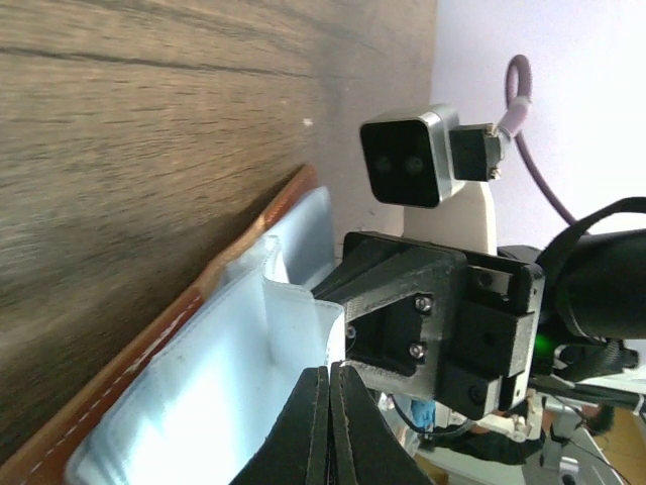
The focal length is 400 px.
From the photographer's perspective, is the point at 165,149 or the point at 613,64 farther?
the point at 613,64

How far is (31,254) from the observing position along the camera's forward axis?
7.2cm

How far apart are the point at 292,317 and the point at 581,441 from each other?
95.3cm

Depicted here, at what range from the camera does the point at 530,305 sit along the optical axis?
161 mm

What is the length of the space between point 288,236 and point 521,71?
17.1 centimetres

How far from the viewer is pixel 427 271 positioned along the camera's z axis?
0.160m

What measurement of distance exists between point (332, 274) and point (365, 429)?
0.361 ft

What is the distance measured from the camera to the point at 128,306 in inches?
3.73

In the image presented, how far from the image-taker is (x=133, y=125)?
9.0 centimetres

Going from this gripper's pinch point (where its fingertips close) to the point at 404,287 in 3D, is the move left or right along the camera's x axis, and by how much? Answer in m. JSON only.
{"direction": "right", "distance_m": 0.030}

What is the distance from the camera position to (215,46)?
0.373 feet

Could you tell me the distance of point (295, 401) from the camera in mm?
72

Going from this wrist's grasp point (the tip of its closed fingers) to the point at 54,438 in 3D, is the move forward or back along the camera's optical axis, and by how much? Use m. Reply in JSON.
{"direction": "back", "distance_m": 0.020}

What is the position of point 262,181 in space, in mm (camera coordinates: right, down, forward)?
(-24, -24, 150)

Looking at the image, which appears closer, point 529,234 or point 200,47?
point 200,47

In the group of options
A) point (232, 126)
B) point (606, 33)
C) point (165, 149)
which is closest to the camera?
point (165, 149)

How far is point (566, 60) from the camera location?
1.846ft

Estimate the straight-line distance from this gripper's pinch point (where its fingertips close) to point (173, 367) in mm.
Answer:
39

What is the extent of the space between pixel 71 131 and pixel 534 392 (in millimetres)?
842

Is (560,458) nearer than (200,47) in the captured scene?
No

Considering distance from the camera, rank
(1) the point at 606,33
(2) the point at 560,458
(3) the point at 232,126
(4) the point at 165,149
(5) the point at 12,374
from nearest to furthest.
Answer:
1. (5) the point at 12,374
2. (4) the point at 165,149
3. (3) the point at 232,126
4. (1) the point at 606,33
5. (2) the point at 560,458

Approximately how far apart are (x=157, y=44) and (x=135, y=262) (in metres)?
0.052

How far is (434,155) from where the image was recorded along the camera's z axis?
166mm

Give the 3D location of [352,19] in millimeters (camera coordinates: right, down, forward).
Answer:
(15, -129, 224)

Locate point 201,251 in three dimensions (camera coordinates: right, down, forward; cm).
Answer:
(-3.8, 0.2, 11.9)

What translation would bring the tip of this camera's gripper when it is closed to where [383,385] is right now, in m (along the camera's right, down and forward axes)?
(0.022, 0.022, 0.066)

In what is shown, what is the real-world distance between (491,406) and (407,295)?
2.34 inches
